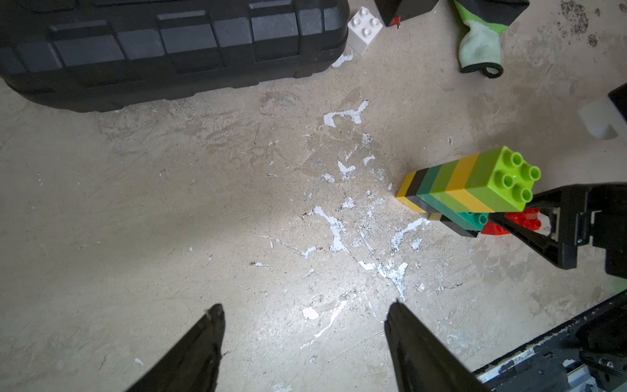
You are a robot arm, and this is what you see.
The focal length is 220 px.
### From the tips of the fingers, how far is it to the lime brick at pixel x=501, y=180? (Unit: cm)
14.7

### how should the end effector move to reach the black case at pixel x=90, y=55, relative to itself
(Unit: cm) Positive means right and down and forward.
(-15.5, -9.9, 11.6)

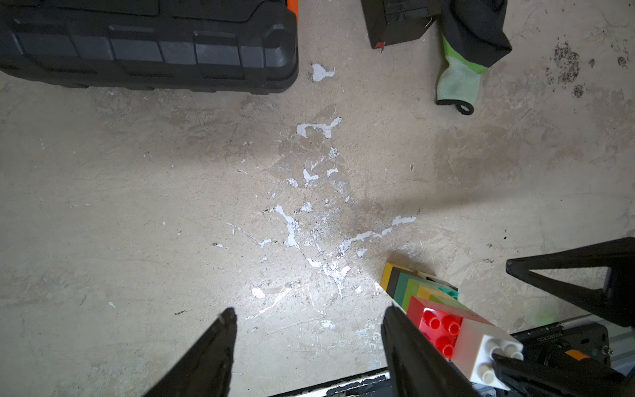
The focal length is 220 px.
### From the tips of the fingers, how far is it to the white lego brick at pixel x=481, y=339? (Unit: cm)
13.1

